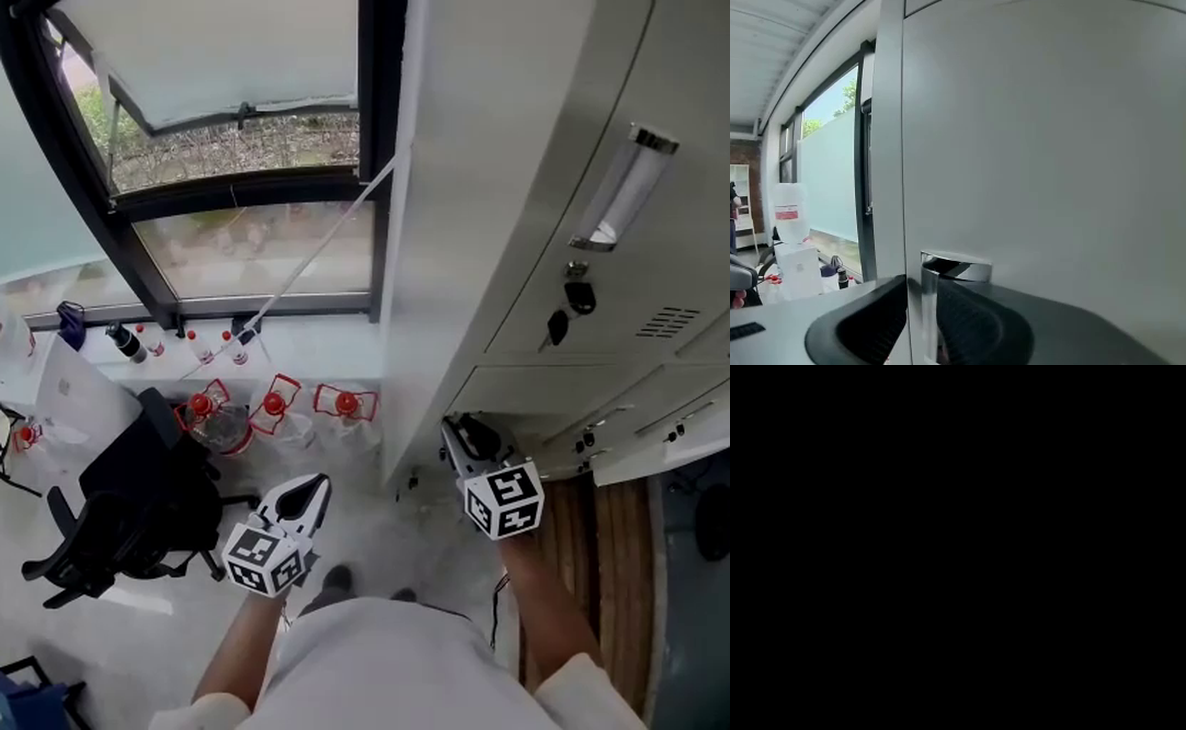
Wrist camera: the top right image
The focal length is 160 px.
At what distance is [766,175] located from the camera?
1873 mm

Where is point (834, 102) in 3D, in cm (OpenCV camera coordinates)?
(-129.3, -91.8, 139.7)

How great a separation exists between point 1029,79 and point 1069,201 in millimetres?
89

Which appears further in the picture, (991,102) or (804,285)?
(804,285)

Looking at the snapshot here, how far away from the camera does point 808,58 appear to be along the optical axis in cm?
108.7

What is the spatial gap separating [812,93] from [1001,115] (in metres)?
2.71

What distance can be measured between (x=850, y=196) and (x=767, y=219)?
9.263 feet

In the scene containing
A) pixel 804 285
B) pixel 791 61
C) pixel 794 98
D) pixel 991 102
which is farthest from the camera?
pixel 794 98

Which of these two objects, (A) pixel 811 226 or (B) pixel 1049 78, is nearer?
(B) pixel 1049 78

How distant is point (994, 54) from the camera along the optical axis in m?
0.11

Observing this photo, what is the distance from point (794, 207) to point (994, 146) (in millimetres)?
1383

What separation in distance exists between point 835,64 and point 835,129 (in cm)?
75.1

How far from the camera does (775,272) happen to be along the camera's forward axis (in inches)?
33.84

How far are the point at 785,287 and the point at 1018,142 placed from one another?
1645mm

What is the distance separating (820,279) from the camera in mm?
877

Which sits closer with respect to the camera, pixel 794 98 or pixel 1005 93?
pixel 1005 93

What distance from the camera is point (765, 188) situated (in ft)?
6.11

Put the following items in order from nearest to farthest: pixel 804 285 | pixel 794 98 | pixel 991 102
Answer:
pixel 991 102 → pixel 804 285 → pixel 794 98

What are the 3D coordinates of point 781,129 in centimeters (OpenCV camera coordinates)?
(-350.1, -118.6, 210.9)

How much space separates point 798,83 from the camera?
50.85 inches

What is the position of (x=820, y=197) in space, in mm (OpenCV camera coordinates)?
(-1605, 168, 1517)

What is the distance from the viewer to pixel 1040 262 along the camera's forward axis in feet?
0.29

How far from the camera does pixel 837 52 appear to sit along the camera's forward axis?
1.10 m
